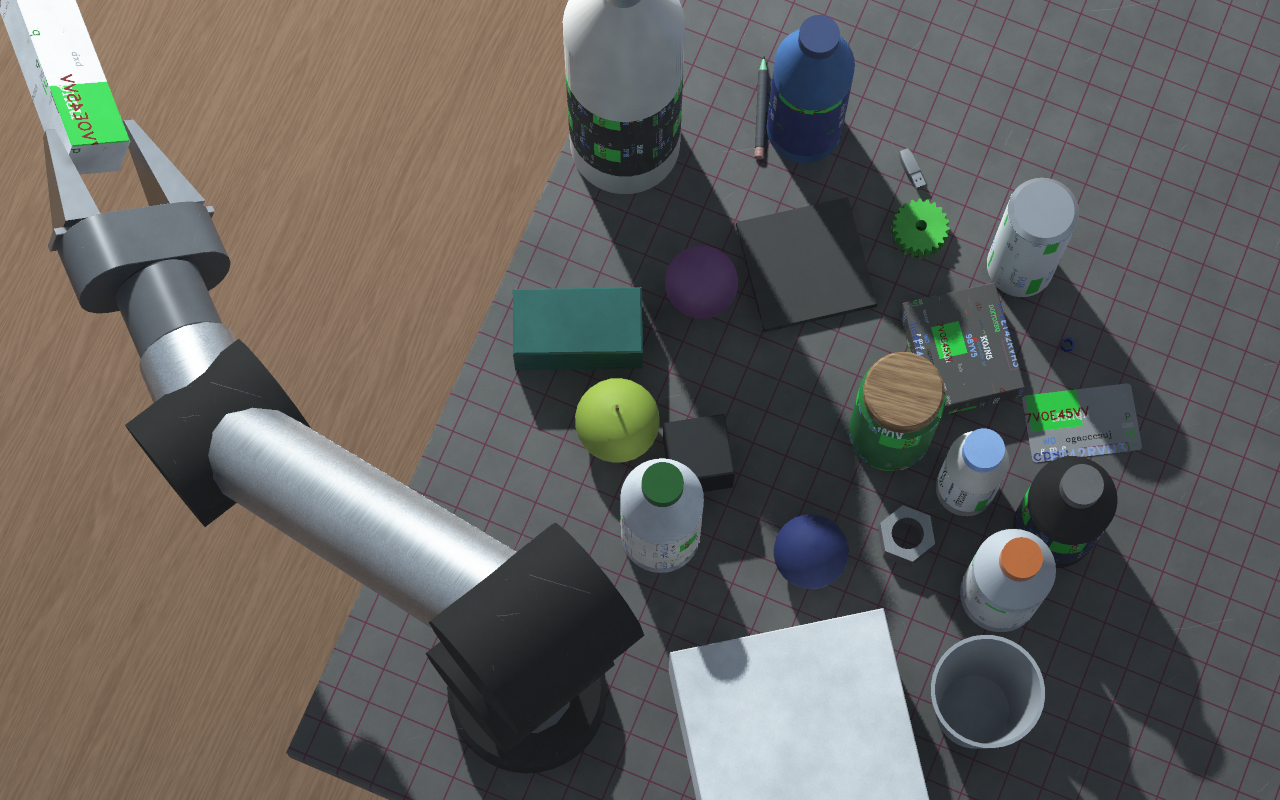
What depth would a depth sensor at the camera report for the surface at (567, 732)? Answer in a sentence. It's about 6.6 feet away.
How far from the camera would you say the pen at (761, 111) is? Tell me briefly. About 7.1 feet from the camera.
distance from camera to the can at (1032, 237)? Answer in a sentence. The depth is 6.6 feet.
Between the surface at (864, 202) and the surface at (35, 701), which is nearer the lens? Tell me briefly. The surface at (864, 202).
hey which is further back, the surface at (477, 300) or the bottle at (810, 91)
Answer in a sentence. My answer is the surface at (477, 300).
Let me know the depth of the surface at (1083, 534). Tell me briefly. Estimated at 6.5 feet.
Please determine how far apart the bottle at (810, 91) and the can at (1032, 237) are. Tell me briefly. Roughly 0.7 feet in a straight line.
